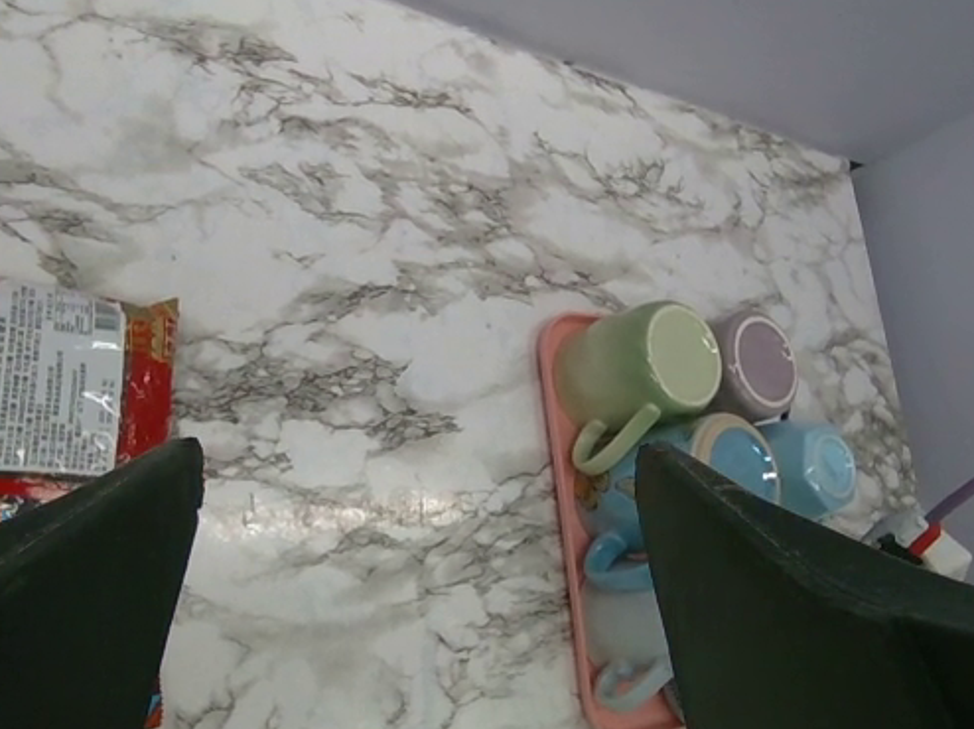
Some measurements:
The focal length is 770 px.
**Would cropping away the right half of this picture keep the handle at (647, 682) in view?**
no

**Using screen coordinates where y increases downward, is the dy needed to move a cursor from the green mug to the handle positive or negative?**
positive

